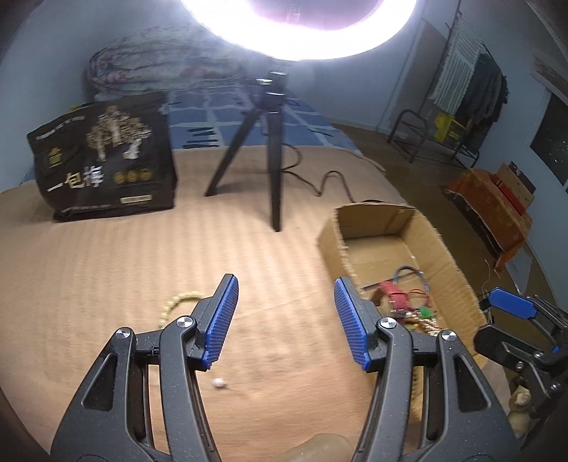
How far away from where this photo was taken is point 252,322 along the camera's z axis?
0.207 meters

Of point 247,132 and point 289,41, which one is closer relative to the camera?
point 289,41

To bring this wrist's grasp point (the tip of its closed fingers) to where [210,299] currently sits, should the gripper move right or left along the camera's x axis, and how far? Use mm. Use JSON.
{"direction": "left", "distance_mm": 34}

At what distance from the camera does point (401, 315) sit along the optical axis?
0.178 m

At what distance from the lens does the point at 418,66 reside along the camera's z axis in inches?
54.39

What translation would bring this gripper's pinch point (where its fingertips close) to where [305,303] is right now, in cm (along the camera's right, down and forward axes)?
(2.4, 5.4, 10.3)

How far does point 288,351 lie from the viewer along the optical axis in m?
0.192

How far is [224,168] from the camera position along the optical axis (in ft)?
0.992

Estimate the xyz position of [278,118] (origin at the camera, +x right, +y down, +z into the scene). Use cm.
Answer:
(-0.7, -12.7, 24.3)

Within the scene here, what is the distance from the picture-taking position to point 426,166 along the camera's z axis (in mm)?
1619

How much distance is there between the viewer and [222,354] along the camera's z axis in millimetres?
177

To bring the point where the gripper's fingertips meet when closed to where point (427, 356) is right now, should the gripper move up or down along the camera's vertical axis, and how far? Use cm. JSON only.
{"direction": "down", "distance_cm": 1.7}

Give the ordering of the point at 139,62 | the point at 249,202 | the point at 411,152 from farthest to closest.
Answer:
the point at 411,152 → the point at 139,62 → the point at 249,202

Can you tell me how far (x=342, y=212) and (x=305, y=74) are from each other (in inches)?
59.87

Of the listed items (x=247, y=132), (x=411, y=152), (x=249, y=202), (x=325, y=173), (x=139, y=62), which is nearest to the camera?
(x=247, y=132)

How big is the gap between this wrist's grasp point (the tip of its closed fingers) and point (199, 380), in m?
0.137

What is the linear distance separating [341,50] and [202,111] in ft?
1.799

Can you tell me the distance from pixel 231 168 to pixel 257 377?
328mm

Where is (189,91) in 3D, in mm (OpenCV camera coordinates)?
(-395, -552, 727)

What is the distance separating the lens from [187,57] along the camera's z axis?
25.22 inches

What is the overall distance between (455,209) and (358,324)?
5.546 ft

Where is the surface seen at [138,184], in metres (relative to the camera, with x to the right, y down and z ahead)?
(-0.196, -0.053, 0.243)

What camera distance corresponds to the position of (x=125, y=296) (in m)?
0.185

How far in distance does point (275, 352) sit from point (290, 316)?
0.044 meters

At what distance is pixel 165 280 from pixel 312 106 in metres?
1.714

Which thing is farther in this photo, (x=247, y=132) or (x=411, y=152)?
(x=411, y=152)

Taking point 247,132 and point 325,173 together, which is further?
point 325,173
